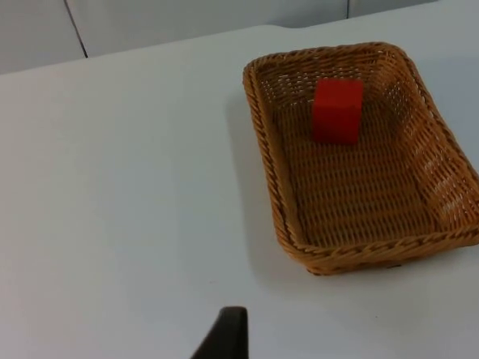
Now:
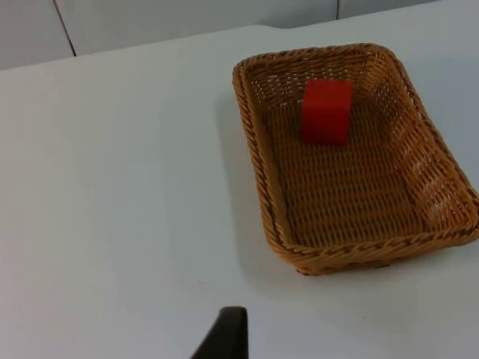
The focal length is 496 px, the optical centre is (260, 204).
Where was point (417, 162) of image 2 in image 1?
[429, 161]
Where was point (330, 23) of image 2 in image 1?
[340, 22]
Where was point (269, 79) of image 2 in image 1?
[279, 79]
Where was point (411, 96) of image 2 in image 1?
[422, 95]
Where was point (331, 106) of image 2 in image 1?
[342, 105]
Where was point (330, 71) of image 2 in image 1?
[340, 70]
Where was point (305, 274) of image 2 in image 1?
[316, 274]
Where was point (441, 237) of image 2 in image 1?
[453, 236]
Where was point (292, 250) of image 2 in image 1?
[303, 249]
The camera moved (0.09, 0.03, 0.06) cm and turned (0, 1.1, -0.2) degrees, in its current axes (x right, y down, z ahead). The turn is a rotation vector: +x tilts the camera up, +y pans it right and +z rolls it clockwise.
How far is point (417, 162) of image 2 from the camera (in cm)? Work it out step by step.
Same point in image 1: (429, 161)
Lens distortion: small
Without the rotation = (429, 161) rotated by (0, -1.1, 0.2) degrees = (419, 162)
Parallax in x = 419 - 417 = 2 px, too small to triangulate
Depth by eye ≈ 50.1 cm
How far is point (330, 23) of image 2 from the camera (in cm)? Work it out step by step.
Same point in image 1: (340, 22)
Lens distortion: small
Without the rotation = (340, 22) rotated by (0, -1.1, 0.2) degrees = (331, 23)
Parallax in x = 331 - 330 = 1 px, too small to triangulate
Depth by eye ≈ 75.4 cm
